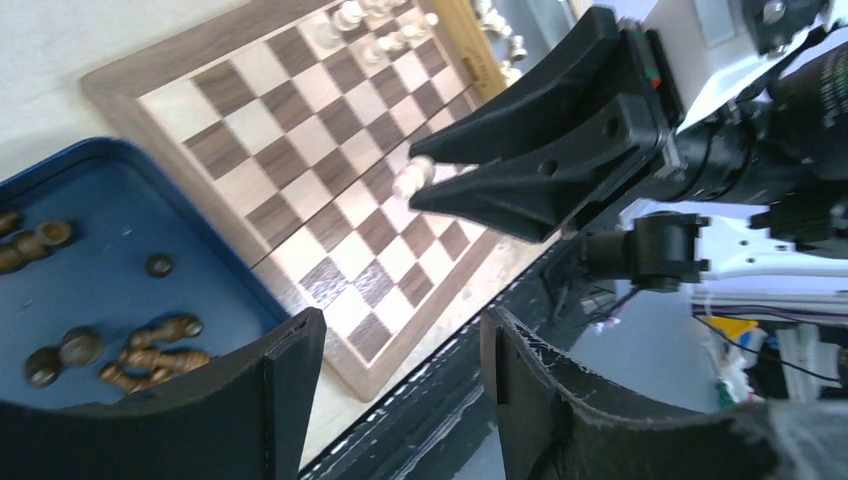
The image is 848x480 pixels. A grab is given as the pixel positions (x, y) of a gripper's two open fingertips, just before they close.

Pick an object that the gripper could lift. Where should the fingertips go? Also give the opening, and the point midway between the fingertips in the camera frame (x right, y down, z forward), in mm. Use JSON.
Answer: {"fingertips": [[356, 30], [412, 60]], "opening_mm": 57, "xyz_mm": [-38, -167, 362]}

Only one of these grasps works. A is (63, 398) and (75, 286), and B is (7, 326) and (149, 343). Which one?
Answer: B

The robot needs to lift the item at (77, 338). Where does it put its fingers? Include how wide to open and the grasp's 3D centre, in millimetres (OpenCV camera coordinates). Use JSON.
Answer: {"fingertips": [[30, 322], [127, 361]], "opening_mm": 51, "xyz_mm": [-200, 57, 244]}

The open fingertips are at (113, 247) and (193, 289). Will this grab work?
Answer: Yes

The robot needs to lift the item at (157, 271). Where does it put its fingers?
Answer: [[124, 267], [188, 264]]

